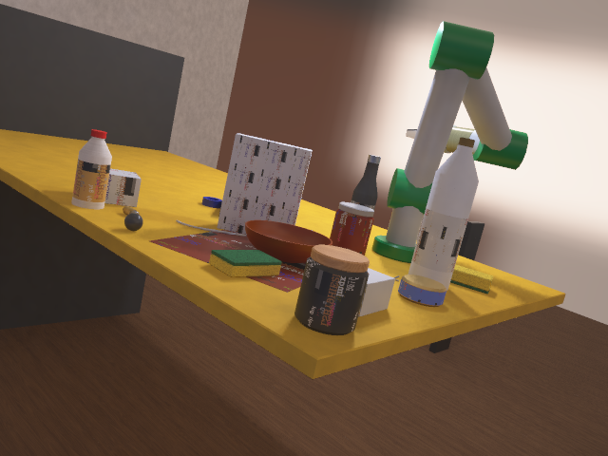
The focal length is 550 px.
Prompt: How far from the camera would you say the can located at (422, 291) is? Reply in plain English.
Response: The can located at (422, 291) sits 0.98m from the camera.

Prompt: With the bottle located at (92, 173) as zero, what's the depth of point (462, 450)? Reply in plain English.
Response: Seen from the camera, point (462, 450) lies further off than the bottle located at (92, 173) by about 1.00m.

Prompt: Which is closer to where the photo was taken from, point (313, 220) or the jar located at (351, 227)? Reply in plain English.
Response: Depth-wise, of point (313, 220) and the jar located at (351, 227), the nearer is the jar located at (351, 227).

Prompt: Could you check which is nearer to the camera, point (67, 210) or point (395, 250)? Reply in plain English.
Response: Comparing point (67, 210) with point (395, 250), the nearer to the camera is point (67, 210).

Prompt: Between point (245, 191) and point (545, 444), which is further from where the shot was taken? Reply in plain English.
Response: Seen from the camera, of point (545, 444) and point (245, 191) the further one is point (545, 444).

